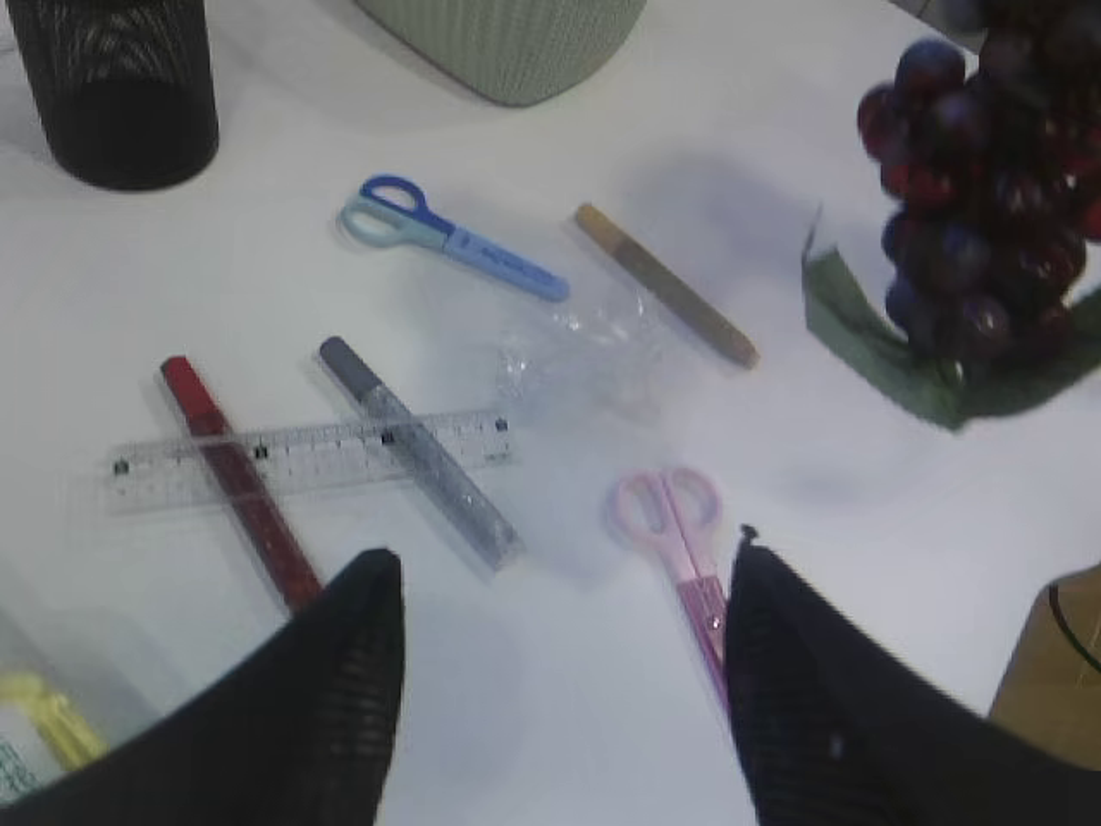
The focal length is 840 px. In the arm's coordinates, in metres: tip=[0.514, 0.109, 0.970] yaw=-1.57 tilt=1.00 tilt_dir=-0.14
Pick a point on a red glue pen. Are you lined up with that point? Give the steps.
Red glue pen: pixel (233, 482)
Where the gripper would land, going straight down: below the image
Gap right in the image ≈ -0.087 m
Gap up in the image ≈ 0.116 m
Image right, in the arm's axes = (cos(yaw), sin(yaw)) = (cos(-1.57), sin(-1.57)) = (0.001, -1.000)
Image up, in the arm's axes = (-sin(yaw), cos(yaw)) = (1.000, 0.001)
Move = gap right × image right + gap up × image up = -0.087 × (0.001, -1.000) + 0.116 × (1.000, 0.001) = (0.116, 0.087) m
New position = tip + move = (0.514, 0.109) + (0.116, 0.087) = (0.630, 0.196) m
Length of the move = √(0.116² + 0.087²) = 0.145 m
Lined up (within 0.02 m)? 0.145 ≥ 0.02, so no
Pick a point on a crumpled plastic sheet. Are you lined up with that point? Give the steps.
Crumpled plastic sheet: pixel (585, 353)
Where the gripper would land, going straight down: below the image
Gap right in the image ≈ 0.059 m
Gap up in the image ≈ 0.213 m
Image right, in the arm's axes = (cos(yaw), sin(yaw)) = (cos(-1.57), sin(-1.57)) = (0.001, -1.000)
Image up, in the arm's axes = (-sin(yaw), cos(yaw)) = (1.000, 0.001)
Move = gap right × image right + gap up × image up = 0.059 × (0.001, -1.000) + 0.213 × (1.000, 0.001) = (0.213, -0.059) m
New position = tip + move = (0.514, 0.109) + (0.213, -0.059) = (0.727, 0.050) m
Length of the move = √(0.213² + (-0.059)²) = 0.221 m
Lined up (within 0.02 m)? 0.221 ≥ 0.02, so no
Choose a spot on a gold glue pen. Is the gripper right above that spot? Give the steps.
Gold glue pen: pixel (664, 283)
Where the gripper would land, going straight down: below the image
Gap right in the image ≈ 0.103 m
Gap up in the image ≈ 0.265 m
Image right, in the arm's axes = (cos(yaw), sin(yaw)) = (cos(-1.57), sin(-1.57)) = (0.001, -1.000)
Image up, in the arm's axes = (-sin(yaw), cos(yaw)) = (1.000, 0.001)
Move = gap right × image right + gap up × image up = 0.103 × (0.001, -1.000) + 0.265 × (1.000, 0.001) = (0.265, -0.103) m
New position = tip + move = (0.514, 0.109) + (0.265, -0.103) = (0.779, 0.006) m
Length of the move = √(0.265² + (-0.103)²) = 0.284 m
Lined up (within 0.02 m)? 0.284 ≥ 0.02, so no
